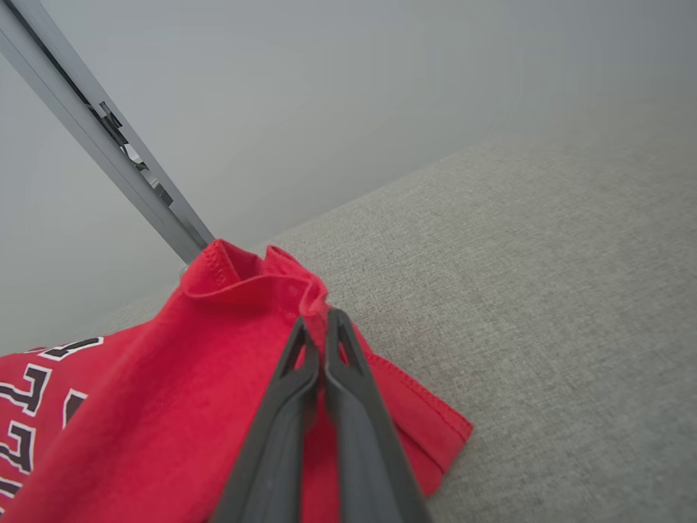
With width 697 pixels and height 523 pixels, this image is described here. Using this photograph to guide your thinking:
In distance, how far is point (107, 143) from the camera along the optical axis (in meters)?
0.482

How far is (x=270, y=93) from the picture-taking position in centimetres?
48.4

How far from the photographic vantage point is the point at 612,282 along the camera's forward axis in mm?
155

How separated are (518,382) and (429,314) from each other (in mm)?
49

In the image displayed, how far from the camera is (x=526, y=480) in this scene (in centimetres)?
10.9

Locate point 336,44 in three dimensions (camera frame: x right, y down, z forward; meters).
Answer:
(-0.016, -0.269, 0.464)

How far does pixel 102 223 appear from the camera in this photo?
533 millimetres

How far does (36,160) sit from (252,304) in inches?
21.07

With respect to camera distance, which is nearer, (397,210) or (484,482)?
(484,482)

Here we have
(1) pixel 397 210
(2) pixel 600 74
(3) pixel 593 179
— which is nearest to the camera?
(3) pixel 593 179

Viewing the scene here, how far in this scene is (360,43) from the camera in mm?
468

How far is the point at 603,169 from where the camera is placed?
0.216 metres

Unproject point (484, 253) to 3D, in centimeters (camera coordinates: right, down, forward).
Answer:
(7.0, -0.4, 19.3)

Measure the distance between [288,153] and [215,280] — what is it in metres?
0.441

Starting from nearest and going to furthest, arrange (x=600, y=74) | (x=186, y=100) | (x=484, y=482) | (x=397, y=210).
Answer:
(x=484, y=482), (x=397, y=210), (x=186, y=100), (x=600, y=74)

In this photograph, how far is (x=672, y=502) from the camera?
95 millimetres

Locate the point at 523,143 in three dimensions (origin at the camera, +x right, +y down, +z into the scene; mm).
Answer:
(127, -85, 279)

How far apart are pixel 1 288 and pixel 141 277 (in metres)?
0.240

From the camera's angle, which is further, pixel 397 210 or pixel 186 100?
pixel 186 100

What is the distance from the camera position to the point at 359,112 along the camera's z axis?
0.516 m

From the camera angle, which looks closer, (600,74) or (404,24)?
(404,24)

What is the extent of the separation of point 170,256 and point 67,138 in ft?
0.721

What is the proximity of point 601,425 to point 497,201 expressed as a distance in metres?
0.143
